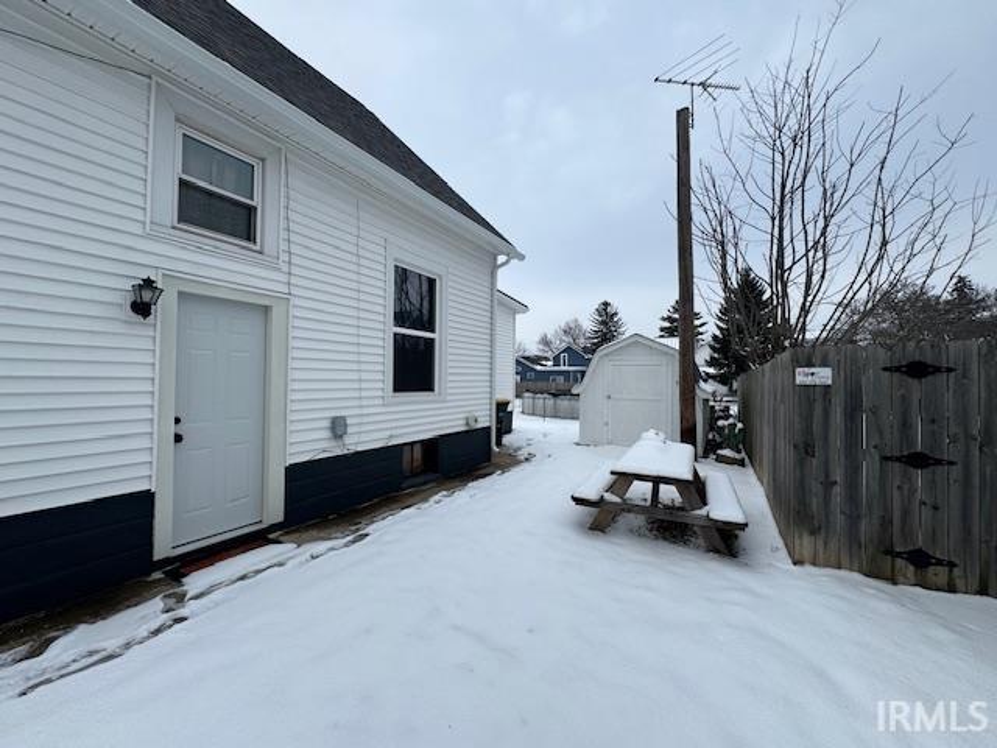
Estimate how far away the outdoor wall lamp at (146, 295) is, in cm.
294.3
